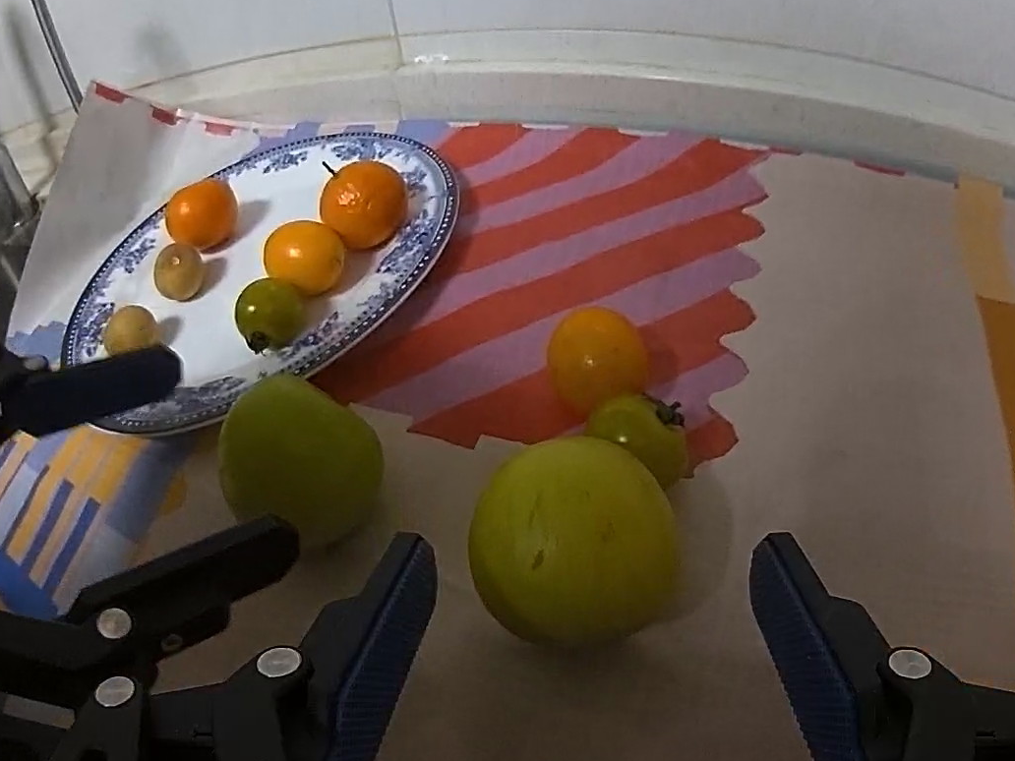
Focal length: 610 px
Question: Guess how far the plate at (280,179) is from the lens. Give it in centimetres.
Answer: 30.4 cm

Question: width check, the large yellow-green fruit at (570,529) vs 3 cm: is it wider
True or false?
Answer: true

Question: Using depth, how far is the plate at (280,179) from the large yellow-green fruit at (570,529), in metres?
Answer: 0.295 m

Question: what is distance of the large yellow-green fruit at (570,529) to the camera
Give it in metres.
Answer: 0.118 m

